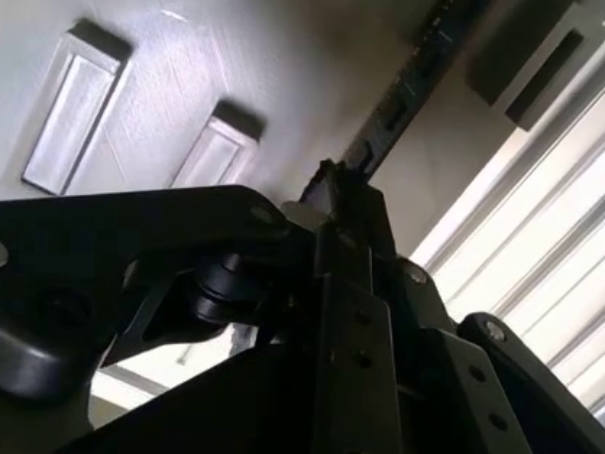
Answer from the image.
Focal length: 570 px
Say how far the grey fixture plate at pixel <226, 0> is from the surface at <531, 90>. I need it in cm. A straight line from the grey fixture plate at pixel <226, 0> to the surface at <531, 90> would be 9.5 centimetres long.
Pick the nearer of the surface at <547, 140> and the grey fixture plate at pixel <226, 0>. Of the surface at <547, 140> and the grey fixture plate at pixel <226, 0>, the shallower in depth is the grey fixture plate at pixel <226, 0>.
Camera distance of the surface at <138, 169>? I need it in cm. Seen from the camera, the surface at <138, 169> lies at a depth of 19.6 centimetres.
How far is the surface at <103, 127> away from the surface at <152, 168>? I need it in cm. As the crow flies, the surface at <103, 127> to the surface at <152, 168> is 2.0 centimetres.
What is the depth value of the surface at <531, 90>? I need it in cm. The surface at <531, 90> appears at a camera distance of 16.6 centimetres.
